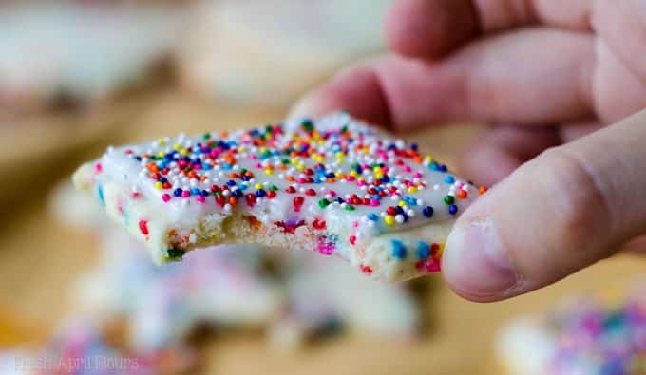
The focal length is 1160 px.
**What's the distance from my viewpoint to pixel 354,135?**
Approx. 20.8cm.

**What depth does the camera see pixel 139,218 at?**
Approx. 17.7cm.

**Who's farther from the camera here, pixel 626,99 or the cookie at 287,193?**
Pixel 626,99.

